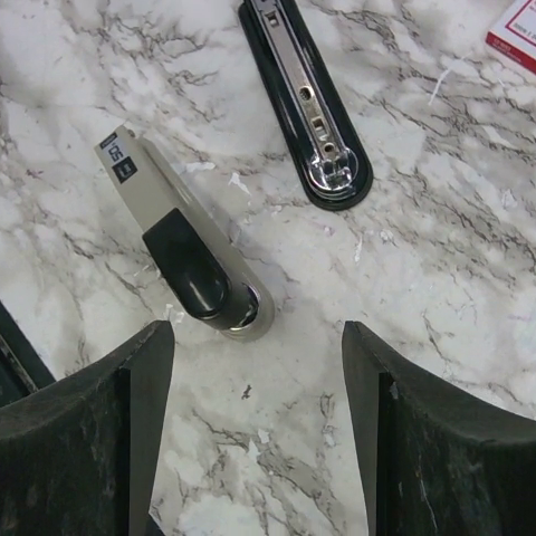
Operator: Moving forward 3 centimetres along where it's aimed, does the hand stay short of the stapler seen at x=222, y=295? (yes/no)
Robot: Yes
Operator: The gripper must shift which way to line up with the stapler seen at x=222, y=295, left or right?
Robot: Left
